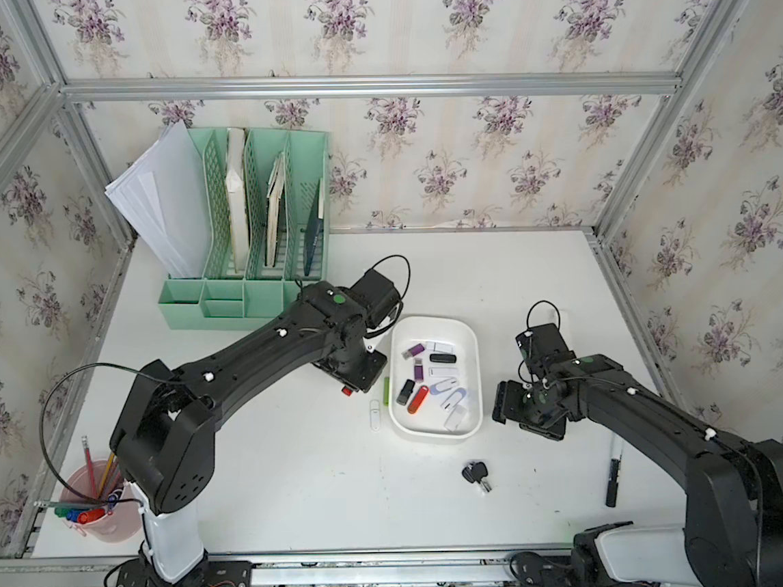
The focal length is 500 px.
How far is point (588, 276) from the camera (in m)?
1.175
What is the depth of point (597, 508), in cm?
82.8
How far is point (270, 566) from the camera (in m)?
0.777
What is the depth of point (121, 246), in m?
1.257
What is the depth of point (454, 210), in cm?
123.9
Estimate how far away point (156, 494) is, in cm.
46.8
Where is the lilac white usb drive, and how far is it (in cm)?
(449, 404), 93.1 cm
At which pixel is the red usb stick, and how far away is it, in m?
(414, 404), 0.936 m
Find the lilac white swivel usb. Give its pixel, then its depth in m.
(436, 388), 0.956 m
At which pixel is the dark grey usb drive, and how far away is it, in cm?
(407, 387), 95.5 cm
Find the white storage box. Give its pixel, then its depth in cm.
(435, 382), 96.3 cm
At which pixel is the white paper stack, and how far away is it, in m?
(162, 194), 0.966 m
